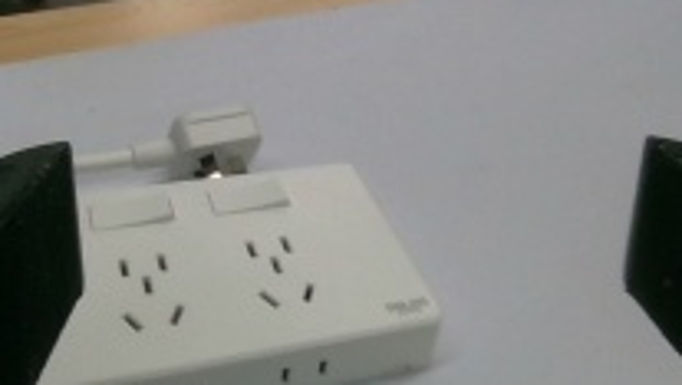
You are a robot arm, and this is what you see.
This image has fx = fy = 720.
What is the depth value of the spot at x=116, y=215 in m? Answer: 0.253 metres.
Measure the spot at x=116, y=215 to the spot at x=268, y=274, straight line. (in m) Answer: 0.060 metres.
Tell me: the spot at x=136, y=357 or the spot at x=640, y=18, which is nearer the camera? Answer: The spot at x=136, y=357.
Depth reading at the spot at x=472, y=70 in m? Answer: 0.431 metres.
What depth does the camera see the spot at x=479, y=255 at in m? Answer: 0.306 metres.
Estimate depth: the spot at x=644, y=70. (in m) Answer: 0.463 metres.
